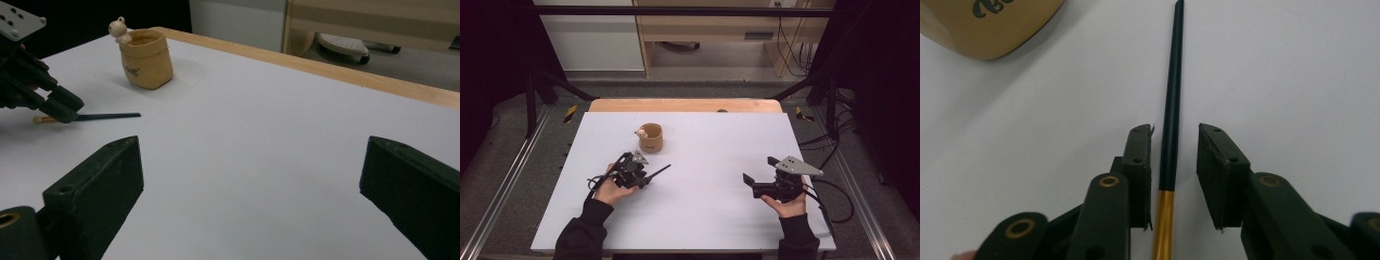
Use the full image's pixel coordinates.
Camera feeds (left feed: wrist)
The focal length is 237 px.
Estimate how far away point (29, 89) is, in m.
0.284
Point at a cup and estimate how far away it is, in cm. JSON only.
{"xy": [145, 59], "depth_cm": 35.7}
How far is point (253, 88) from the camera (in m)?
0.383
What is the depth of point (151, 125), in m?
0.322
